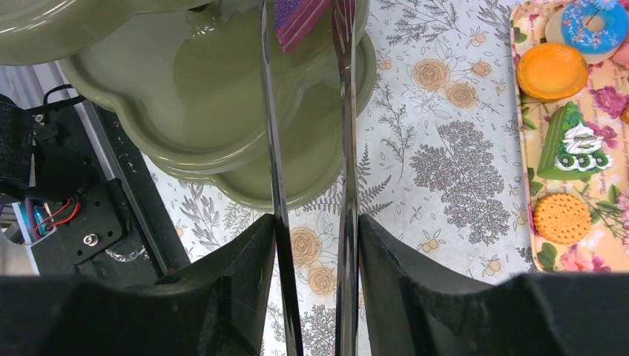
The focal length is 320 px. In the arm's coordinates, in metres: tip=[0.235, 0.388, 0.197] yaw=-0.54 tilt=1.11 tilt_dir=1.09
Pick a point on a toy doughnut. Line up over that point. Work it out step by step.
Toy doughnut: at (590, 29)
Where the gripper would land: (340, 241)
Error right in the picture ≈ 0.252 m
Error up in the picture ≈ 0.200 m
Picture right, in the arm's axes = (cos(yaw), sin(yaw)) = (cos(-0.54), sin(-0.54)) = (0.858, -0.514)
Picture up, in the arm's axes = (-sin(yaw), cos(yaw)) = (0.514, 0.858)
Move = error right × picture right + error up × picture up = 0.252 × (0.858, -0.514) + 0.200 × (0.514, 0.858) = (0.319, 0.042) m
Goal = tip + move = (0.235, 0.388) + (0.319, 0.042) = (0.554, 0.430) m
Distance to move = √(0.319² + 0.042²) = 0.322 m
Already lined up (within 0.02 m)? 0.322 ≥ 0.02, so no
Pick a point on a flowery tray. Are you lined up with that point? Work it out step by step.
Flowery tray: at (599, 255)
Where the gripper would land: (340, 241)
Error right in the picture ≈ 0.244 m
Error up in the picture ≈ -0.016 m
Picture right, in the arm's axes = (cos(yaw), sin(yaw)) = (cos(-0.54), sin(-0.54)) = (0.858, -0.514)
Picture up, in the arm's axes = (-sin(yaw), cos(yaw)) = (0.514, 0.858)
Move = error right × picture right + error up × picture up = 0.244 × (0.858, -0.514) + (-0.016) × (0.514, 0.858) = (0.201, -0.139) m
Goal = tip + move = (0.235, 0.388) + (0.201, -0.139) = (0.436, 0.249) m
Distance to move = √(0.201² + (-0.139)²) = 0.244 m
Lined up (within 0.02 m)? 0.244 ≥ 0.02, so no
